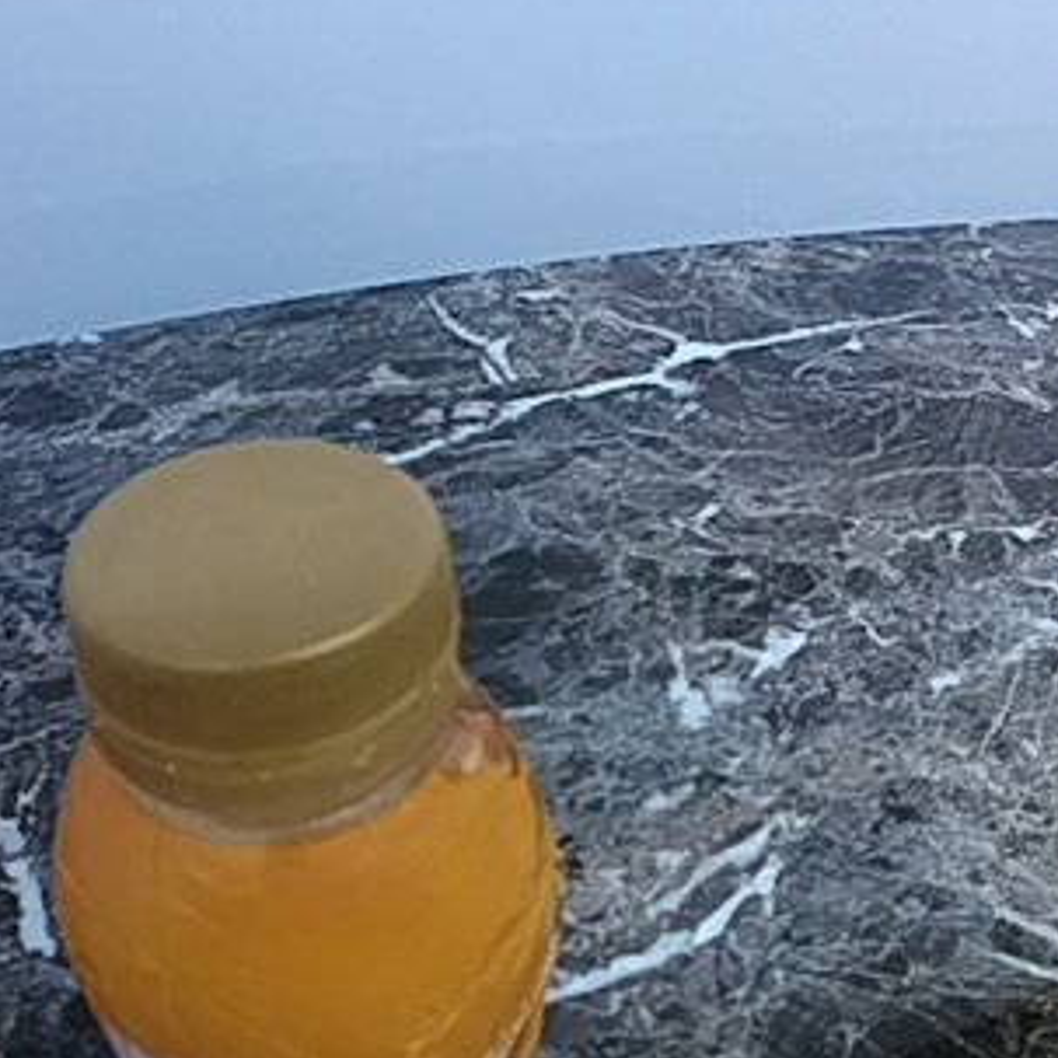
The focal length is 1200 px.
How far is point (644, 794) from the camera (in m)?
0.241
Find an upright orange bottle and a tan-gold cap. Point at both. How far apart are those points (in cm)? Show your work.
Upright orange bottle: pixel (312, 986), depth ≈ 12.2 cm
Tan-gold cap: pixel (260, 584), depth ≈ 11.4 cm
Offset across the image ≈ 4.3 cm
Depth offset = 12.2 − 11.4 = 0.8 cm
Distance = √(offset across the image² + depth offset²) = √(4.3² + 0.8²) = 4.4 cm
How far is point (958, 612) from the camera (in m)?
0.279
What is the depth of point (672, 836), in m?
0.232
